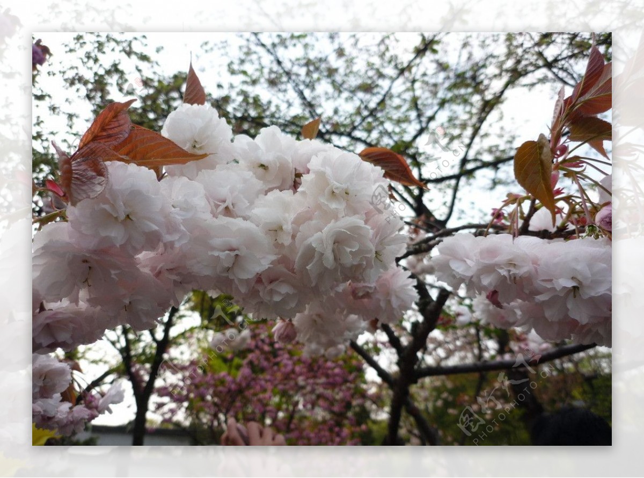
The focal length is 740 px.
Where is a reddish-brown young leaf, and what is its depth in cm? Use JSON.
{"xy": [152, 149], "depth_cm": 43.2}
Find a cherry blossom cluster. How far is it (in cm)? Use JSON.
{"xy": [224, 241], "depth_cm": 41.6}
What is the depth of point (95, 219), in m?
0.404
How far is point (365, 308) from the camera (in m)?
0.564
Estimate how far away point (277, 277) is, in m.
0.437
